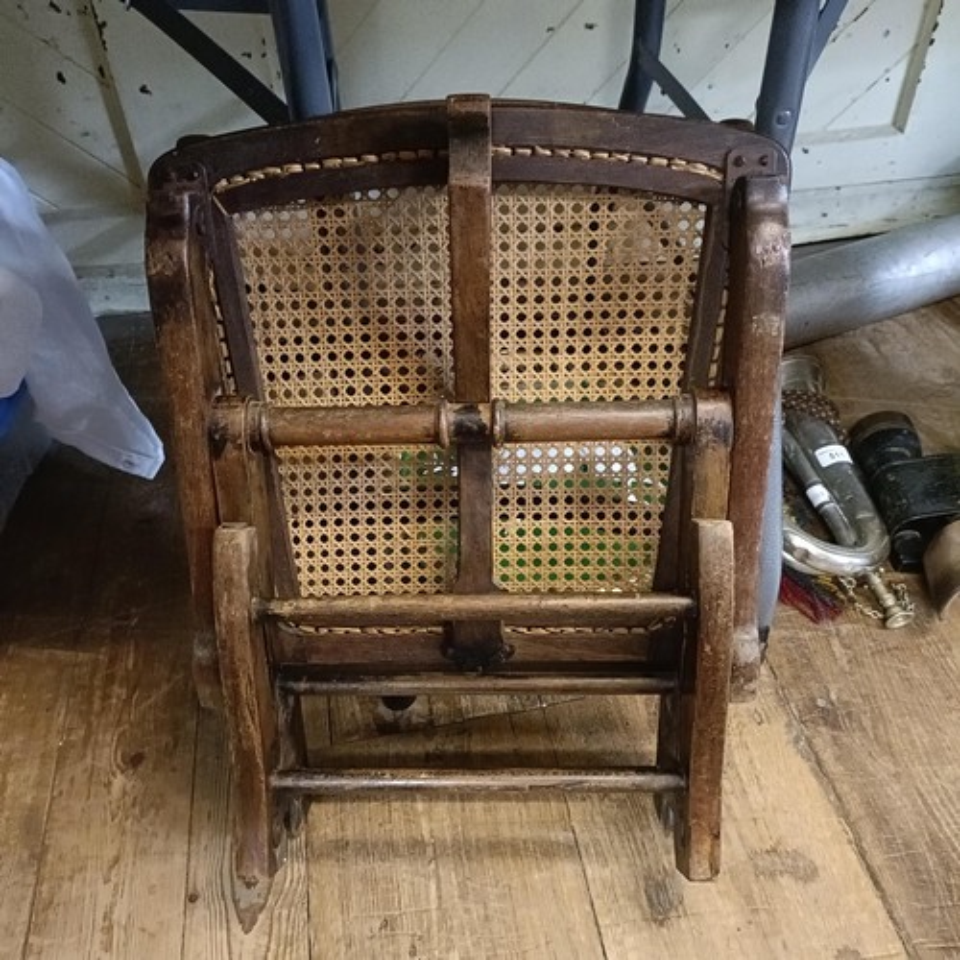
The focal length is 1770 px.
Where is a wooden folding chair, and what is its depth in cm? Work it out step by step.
Location: (471, 431)
Edge pixels: (431, 788), (500, 102)
Size in the image = √((500 - 431)² + (788 - 102)²) = 689 px
Real size ≈ 54.0 cm
Distance = focal length × real size / size in the image = 1770 × 54.0 / 689 = 138.7 cm
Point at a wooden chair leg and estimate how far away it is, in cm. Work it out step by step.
Location: (244, 717)
Edge pixels: (233, 525), (256, 920)
Size in the image = √((256 - 233)² + (920 - 525)²) = 396 px
Real size ≈ 32.2 cm
Distance = focal length × real size / size in the image = 1770 × 32.2 / 396 = 143.9 cm
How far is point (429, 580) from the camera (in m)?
1.483
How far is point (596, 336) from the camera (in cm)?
139.1
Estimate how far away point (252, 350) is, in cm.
139.3
